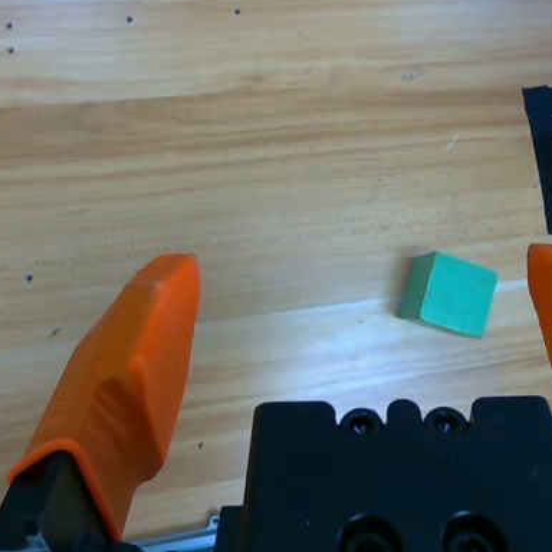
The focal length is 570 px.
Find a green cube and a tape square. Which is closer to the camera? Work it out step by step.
Green cube: at (447, 295), depth ≈ 32.0 cm
Tape square: at (546, 164), depth ≈ 38.7 cm
Comparison: 32.0 < 38.7
Closer: green cube
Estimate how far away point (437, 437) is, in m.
0.074
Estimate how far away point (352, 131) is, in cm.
36.6
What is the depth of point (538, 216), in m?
0.381
